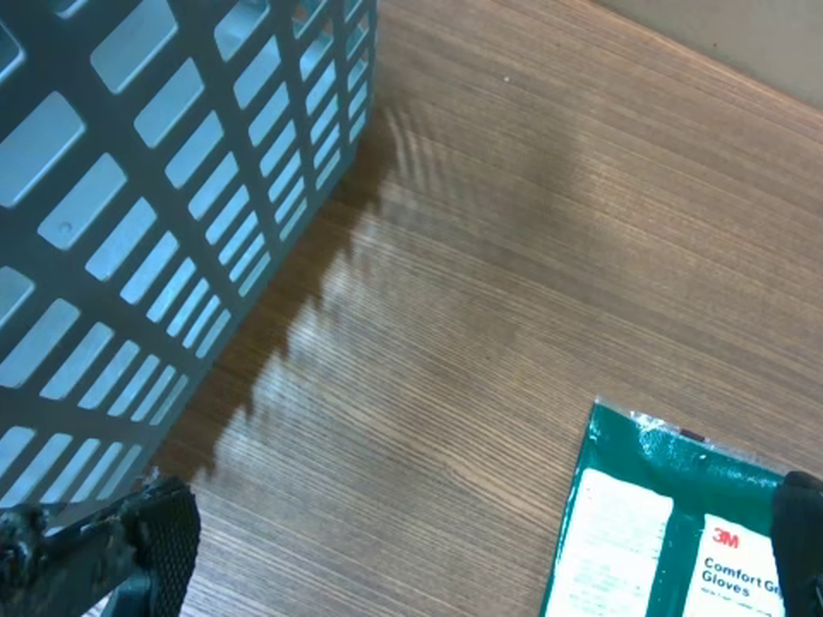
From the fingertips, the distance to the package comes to 0.250 m.
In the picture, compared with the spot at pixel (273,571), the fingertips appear higher.
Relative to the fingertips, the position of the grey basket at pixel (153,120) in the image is higher.
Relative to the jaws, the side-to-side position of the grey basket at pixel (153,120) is 0.095 m left.
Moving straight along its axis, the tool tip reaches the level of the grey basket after 0.094 m.
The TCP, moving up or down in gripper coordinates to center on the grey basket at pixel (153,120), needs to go 0.051 m up.
